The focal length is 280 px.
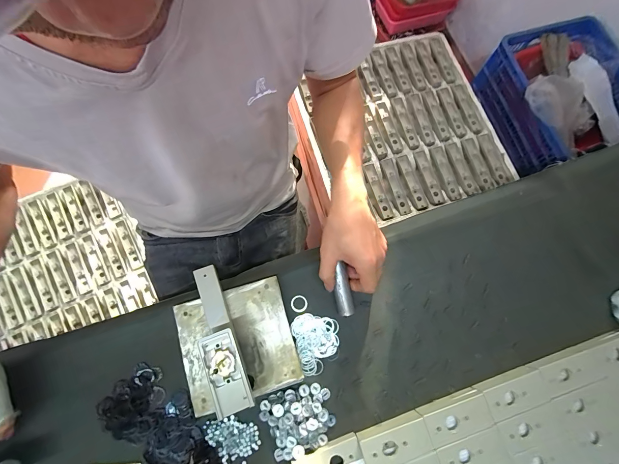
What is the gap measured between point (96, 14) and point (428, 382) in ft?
1.671

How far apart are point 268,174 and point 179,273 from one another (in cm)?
25.2

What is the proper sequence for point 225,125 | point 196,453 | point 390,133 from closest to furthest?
point 225,125 < point 196,453 < point 390,133

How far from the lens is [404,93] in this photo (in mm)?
803

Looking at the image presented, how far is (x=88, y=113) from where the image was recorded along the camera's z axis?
0.777 ft

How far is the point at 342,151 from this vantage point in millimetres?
412

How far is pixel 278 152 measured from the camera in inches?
20.25

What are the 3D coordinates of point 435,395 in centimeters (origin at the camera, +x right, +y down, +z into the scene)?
(18.7, 24.2, 42.1)

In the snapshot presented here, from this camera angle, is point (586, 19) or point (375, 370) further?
point (586, 19)

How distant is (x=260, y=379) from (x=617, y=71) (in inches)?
52.45

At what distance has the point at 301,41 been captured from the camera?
297mm

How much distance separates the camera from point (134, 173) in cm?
33.9

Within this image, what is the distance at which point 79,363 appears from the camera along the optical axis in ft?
1.326

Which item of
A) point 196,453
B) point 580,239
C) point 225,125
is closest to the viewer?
point 225,125

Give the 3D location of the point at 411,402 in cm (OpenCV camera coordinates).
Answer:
(14.9, 25.0, 41.7)

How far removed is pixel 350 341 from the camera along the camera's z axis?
43.3cm

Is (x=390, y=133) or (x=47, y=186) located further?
(x=47, y=186)

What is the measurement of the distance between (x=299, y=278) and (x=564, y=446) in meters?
0.434

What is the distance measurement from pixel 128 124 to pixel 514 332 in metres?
0.599

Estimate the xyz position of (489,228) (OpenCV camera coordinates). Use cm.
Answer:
(31.6, -0.7, 49.8)

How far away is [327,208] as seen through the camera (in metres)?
0.771

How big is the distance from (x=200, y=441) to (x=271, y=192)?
403 mm
